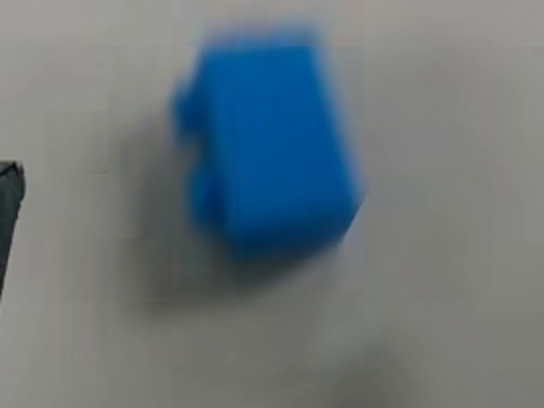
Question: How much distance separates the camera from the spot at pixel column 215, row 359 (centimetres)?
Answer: 12.0 cm.

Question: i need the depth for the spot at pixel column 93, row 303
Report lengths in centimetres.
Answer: 12.1 cm.

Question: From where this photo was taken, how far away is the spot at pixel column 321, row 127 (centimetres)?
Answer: 12.2 cm.

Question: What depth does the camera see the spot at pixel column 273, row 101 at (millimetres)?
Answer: 124 mm.

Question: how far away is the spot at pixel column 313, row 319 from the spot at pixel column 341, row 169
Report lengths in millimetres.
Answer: 24 mm.

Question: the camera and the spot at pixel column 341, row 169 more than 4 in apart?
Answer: Yes.

